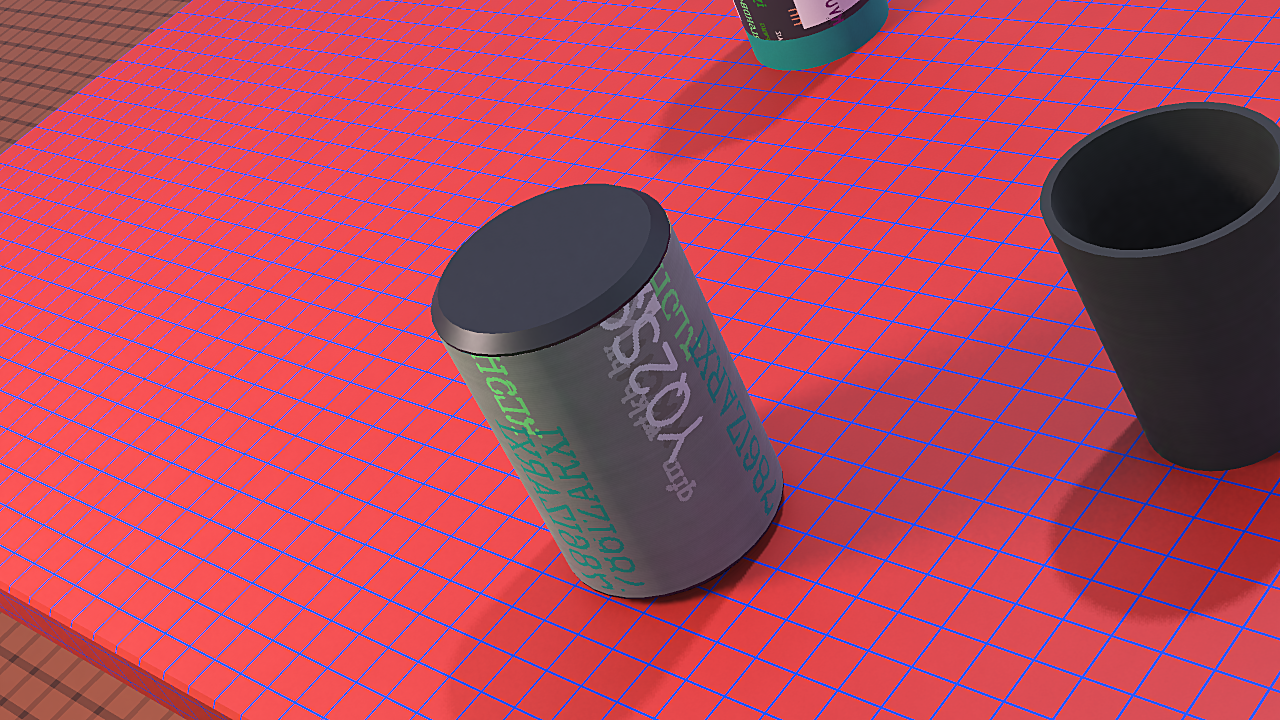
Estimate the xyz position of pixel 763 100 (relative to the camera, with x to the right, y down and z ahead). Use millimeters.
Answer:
(50, -105, 795)

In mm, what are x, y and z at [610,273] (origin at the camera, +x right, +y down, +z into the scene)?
(-8, -24, 540)

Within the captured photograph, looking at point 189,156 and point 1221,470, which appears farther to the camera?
point 189,156

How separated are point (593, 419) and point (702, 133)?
0.888 ft

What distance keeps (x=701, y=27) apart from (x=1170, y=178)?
34.7 centimetres

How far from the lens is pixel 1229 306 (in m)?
0.508

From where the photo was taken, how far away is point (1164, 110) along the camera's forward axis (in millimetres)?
540

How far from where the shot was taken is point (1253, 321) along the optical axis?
1.688 feet

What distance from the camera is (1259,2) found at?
28.28 inches

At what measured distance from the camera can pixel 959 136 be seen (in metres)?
0.725

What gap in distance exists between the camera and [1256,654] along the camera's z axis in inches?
19.75

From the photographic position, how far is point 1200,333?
514 mm

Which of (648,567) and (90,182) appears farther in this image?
(90,182)

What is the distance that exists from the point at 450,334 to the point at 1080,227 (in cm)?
17.8

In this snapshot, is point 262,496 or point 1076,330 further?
point 262,496

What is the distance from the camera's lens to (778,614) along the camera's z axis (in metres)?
0.575

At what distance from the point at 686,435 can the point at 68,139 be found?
57.3 cm

